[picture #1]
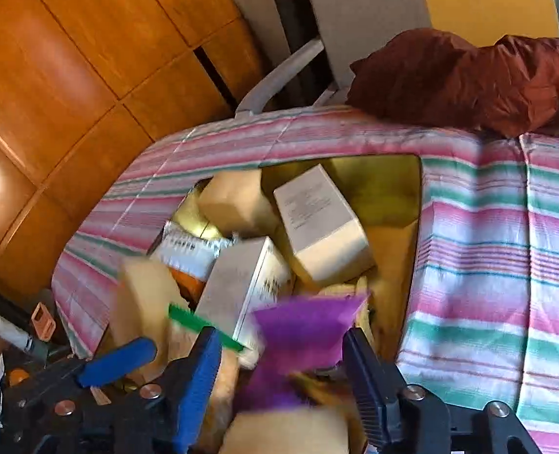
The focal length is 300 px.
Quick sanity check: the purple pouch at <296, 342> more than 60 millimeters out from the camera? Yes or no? Yes
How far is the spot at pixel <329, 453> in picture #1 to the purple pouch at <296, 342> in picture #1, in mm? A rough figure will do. Around 59 millimeters
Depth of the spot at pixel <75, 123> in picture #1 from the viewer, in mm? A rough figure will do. Around 733 millimeters
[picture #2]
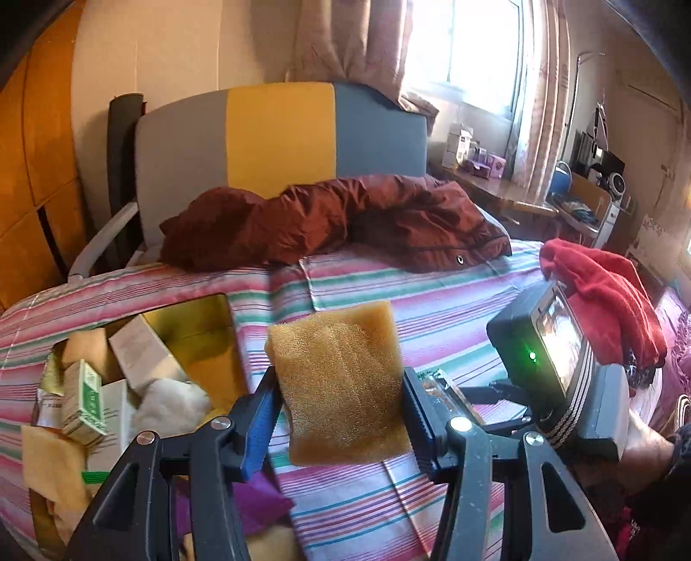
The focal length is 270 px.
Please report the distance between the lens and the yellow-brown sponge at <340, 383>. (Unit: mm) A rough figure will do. Around 104 millimeters
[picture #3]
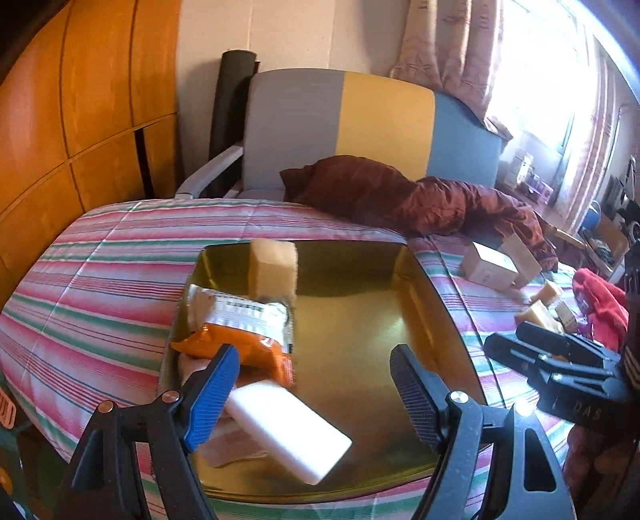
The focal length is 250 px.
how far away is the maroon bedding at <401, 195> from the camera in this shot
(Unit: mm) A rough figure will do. Around 369 millimeters
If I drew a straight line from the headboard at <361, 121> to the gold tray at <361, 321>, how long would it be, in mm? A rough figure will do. Around 803 millimeters
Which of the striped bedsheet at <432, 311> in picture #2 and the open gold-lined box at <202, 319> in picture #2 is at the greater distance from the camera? The striped bedsheet
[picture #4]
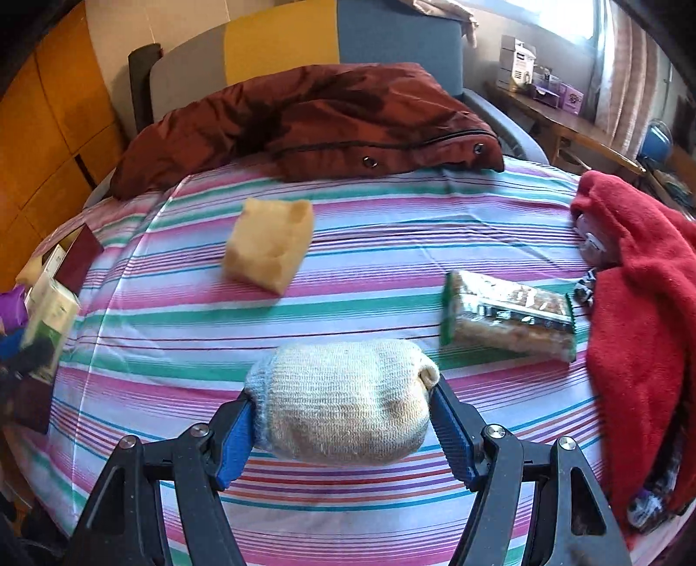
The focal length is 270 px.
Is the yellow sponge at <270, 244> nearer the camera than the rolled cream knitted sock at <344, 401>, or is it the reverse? The rolled cream knitted sock
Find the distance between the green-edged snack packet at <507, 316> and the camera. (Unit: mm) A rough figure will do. Around 142 millimeters
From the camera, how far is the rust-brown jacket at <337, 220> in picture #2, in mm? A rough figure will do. Around 389 millimeters
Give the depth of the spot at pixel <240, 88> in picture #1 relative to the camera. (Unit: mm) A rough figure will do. Around 1217 millimeters
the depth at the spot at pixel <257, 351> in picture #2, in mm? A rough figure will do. Around 271 millimeters
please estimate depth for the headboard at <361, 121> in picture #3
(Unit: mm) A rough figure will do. Around 760 millimeters
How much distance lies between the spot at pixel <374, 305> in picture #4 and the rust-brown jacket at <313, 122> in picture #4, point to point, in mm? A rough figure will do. Around 222 millimeters
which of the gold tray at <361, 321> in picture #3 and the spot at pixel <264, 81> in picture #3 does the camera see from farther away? The spot at pixel <264, 81> in picture #3
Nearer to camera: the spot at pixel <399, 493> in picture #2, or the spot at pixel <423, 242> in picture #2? The spot at pixel <399, 493> in picture #2
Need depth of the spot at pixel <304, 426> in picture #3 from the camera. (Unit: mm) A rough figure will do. Around 166 millimeters
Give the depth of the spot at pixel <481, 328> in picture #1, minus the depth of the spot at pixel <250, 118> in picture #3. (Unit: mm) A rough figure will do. -625 millimeters
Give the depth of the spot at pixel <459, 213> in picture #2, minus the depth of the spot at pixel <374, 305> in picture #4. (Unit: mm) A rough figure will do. 245 millimeters
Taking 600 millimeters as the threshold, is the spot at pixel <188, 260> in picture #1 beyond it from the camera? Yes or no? No
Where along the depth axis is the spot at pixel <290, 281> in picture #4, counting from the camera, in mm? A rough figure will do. Around 187 millimeters
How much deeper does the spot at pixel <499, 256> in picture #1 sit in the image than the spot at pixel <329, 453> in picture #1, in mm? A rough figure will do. Around 76 millimeters
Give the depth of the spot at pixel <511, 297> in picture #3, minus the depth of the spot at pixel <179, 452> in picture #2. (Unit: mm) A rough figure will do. 274 millimeters
